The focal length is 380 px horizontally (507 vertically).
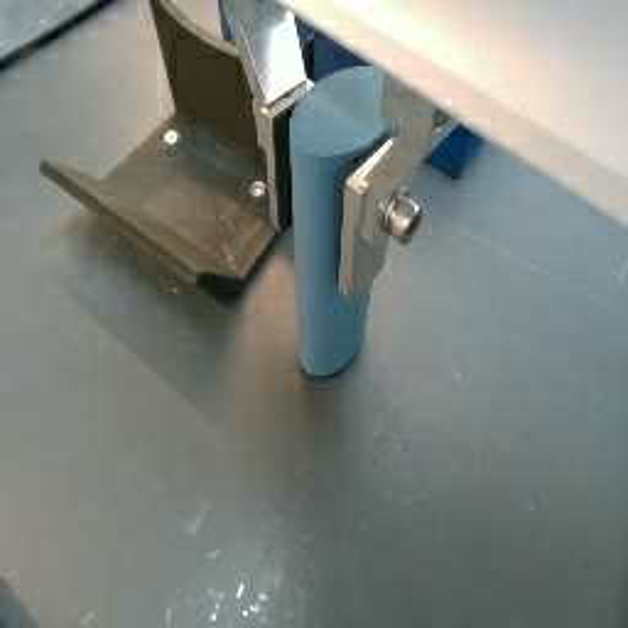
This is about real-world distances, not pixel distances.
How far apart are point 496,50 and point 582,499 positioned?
16.6 cm

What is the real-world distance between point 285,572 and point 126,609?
64mm

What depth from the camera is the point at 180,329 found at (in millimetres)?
208

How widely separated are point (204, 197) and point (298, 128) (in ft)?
0.446

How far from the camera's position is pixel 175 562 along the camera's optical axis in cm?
15.7

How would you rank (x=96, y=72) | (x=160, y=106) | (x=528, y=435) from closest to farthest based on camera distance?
(x=528, y=435)
(x=160, y=106)
(x=96, y=72)

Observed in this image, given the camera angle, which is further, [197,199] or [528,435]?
[197,199]

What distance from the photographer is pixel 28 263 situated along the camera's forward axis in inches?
9.06

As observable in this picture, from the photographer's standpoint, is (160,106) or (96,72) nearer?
(160,106)

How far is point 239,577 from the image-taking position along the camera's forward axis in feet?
0.508

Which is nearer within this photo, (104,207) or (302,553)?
(302,553)

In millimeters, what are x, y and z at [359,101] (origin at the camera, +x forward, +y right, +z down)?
(129, 18, -54)

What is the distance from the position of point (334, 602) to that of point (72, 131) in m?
0.302

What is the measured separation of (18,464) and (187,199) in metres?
0.139

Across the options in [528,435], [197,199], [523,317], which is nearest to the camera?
[528,435]

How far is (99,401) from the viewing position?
0.623ft

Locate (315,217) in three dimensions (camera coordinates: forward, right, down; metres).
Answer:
(0.134, 0.003, -0.025)

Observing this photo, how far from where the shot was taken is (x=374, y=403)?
0.187 metres

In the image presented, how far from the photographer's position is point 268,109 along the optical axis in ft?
0.429

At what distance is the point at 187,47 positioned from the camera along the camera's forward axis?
0.241m

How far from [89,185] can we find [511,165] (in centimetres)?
27.1

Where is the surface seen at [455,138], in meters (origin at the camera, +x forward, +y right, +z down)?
(0.243, 0.095, -0.084)

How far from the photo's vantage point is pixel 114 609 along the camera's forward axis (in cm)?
15.0
